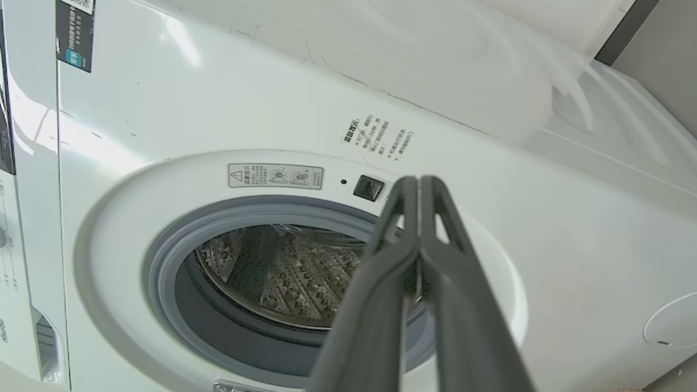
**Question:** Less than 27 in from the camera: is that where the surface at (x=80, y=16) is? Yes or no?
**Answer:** yes

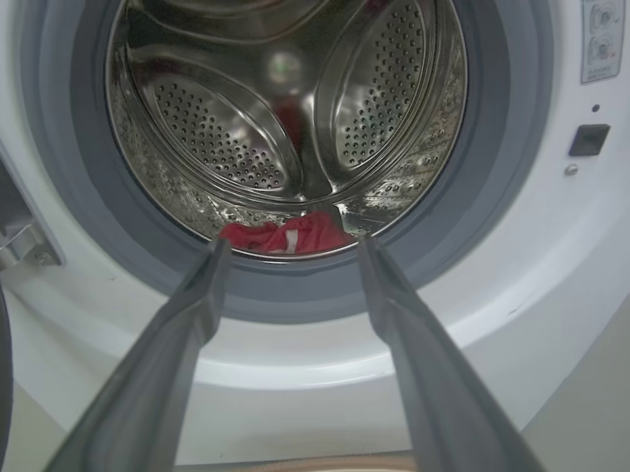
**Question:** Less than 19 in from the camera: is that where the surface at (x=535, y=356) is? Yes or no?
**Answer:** yes

